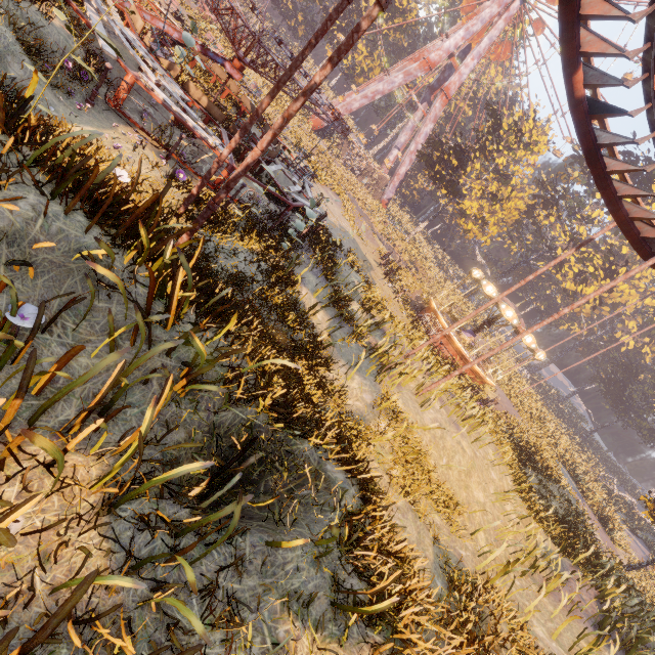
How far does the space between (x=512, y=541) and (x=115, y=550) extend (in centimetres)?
1333

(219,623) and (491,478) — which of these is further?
(491,478)

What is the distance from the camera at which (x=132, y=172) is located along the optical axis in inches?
284

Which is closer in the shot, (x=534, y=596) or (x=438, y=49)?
(x=534, y=596)

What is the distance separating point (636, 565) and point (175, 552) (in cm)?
2615

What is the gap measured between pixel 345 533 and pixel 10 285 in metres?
3.80

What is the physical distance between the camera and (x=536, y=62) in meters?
44.3

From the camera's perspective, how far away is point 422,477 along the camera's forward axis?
947 centimetres

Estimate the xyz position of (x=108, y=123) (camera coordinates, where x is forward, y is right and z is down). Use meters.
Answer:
(8.80, -5.87, -5.49)

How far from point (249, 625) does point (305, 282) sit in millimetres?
9697

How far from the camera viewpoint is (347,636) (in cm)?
341

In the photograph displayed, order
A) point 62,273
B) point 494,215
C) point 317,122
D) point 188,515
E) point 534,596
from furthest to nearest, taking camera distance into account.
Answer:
point 317,122
point 494,215
point 534,596
point 62,273
point 188,515

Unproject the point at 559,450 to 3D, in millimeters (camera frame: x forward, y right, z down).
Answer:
(27078, 19166, 10197)

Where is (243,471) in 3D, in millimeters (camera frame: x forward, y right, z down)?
(4777, -1232, 2098)

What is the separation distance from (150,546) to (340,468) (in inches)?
108

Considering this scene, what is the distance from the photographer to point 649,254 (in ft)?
34.6

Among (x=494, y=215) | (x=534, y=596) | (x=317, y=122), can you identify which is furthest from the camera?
(x=317, y=122)

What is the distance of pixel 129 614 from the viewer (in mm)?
2576

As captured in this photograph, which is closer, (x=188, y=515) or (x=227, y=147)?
(x=188, y=515)

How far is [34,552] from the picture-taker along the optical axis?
2.39 m

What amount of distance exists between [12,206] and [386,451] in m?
9.13

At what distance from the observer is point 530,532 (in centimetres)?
1239

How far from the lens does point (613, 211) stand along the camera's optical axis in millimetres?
9758
